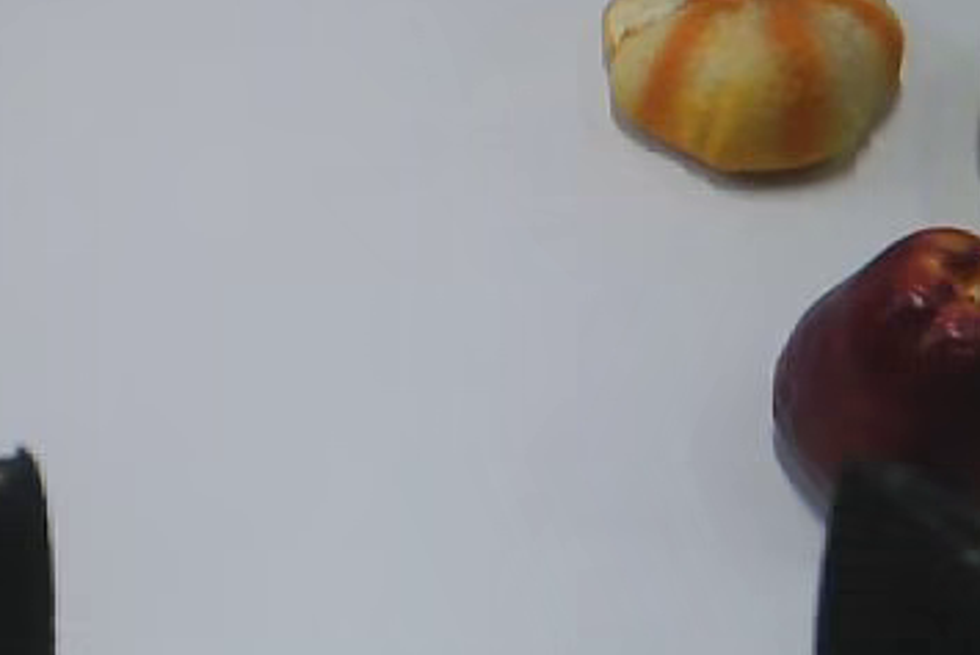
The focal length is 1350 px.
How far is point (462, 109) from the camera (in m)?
0.489
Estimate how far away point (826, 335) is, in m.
0.352
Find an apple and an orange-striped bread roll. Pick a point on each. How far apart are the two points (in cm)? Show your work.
Apple: pixel (931, 366), depth ≈ 32.7 cm
Orange-striped bread roll: pixel (766, 73), depth ≈ 43.3 cm
Gap in the image plane ≈ 8.1 cm
Depth gap = 43.3 − 32.7 = 10.6 cm
Distance = √(gap in the image plane² + depth gap²) = √(8.1² + 10.6²) = 13.3 cm
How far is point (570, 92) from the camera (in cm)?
49.2
